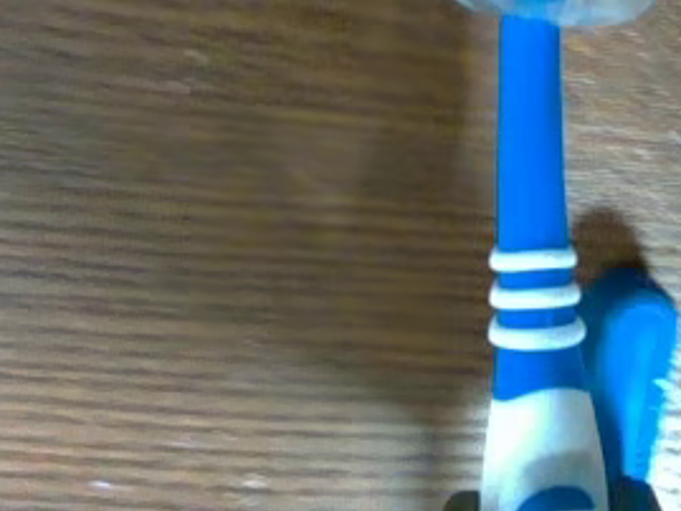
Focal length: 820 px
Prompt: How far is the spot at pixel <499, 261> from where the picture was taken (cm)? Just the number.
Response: 8.3

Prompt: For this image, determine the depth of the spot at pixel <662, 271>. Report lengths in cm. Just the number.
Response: 9.9

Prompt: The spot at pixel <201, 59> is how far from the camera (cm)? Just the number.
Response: 9.3

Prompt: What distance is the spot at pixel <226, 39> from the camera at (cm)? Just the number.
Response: 9.2

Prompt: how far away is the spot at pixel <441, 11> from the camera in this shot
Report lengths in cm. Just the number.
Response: 8.9

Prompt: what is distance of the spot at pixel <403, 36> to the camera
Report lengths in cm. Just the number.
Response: 9.1

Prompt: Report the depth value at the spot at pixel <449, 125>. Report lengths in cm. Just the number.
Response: 9.4

